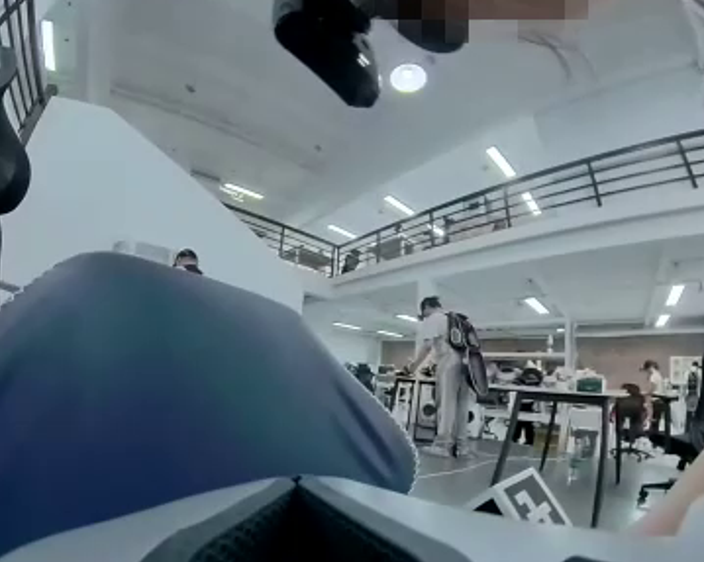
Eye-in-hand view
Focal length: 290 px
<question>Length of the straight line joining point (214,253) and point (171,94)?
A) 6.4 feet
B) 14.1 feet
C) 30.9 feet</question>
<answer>B</answer>
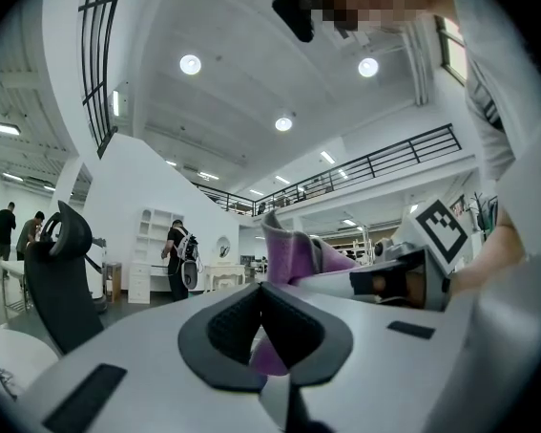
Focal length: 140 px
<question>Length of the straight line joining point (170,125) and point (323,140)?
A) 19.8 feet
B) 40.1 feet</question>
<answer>A</answer>
